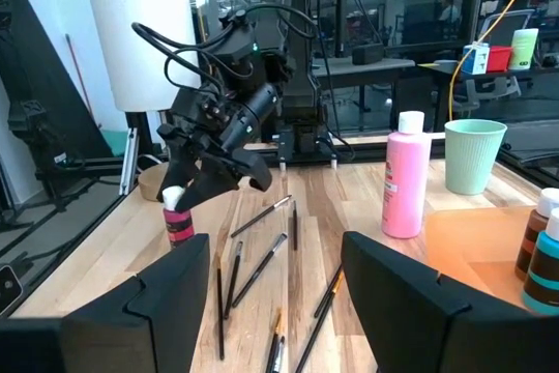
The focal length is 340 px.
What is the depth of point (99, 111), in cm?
332.7
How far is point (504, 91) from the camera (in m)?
2.798
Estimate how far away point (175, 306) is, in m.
0.071
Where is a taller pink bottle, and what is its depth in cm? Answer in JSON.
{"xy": [410, 143], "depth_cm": 39.6}
